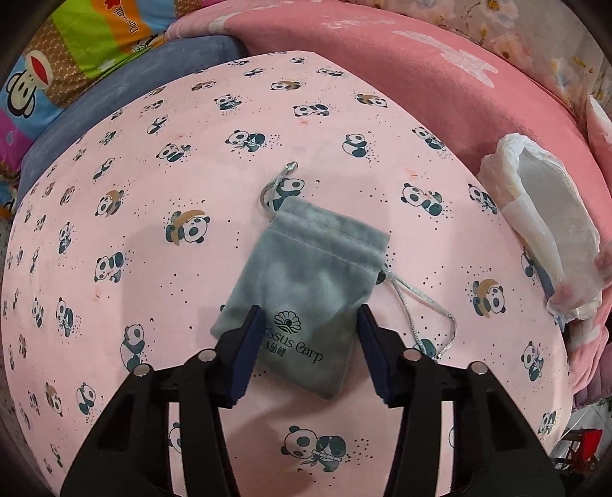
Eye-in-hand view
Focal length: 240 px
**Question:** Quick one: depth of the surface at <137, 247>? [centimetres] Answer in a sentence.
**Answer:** The z-distance from the camera to the surface at <137, 247> is 13.4 centimetres.

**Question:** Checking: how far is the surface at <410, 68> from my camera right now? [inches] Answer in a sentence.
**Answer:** The surface at <410, 68> sits 10.1 inches from the camera.

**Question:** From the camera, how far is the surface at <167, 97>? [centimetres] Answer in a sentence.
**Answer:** The range from the camera to the surface at <167, 97> is 22.0 centimetres.

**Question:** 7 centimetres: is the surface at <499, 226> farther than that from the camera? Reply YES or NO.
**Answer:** YES

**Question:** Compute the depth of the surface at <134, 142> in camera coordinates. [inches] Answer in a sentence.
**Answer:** The distance between the lens and the surface at <134, 142> is 7.2 inches.

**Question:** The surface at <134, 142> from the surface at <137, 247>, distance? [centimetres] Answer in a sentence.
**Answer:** The distance of the surface at <134, 142> from the surface at <137, 247> is about 14.3 centimetres.

